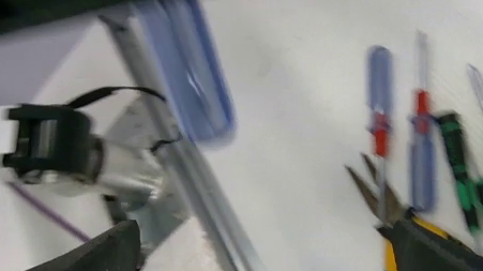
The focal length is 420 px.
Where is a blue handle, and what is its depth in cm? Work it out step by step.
Position in the image: (186, 66)
Edges: (161, 80), (217, 61)
Span in the image = sqrt((217 - 161)^2 + (80 - 61)^2) = 59 px
True span: about 1.9 cm
Distance = focal length * true span / span in the image = 420 * 1.9 / 59 = 13.5 cm
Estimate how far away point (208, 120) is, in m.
0.139
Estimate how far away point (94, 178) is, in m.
0.437
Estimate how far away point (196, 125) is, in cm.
13.9
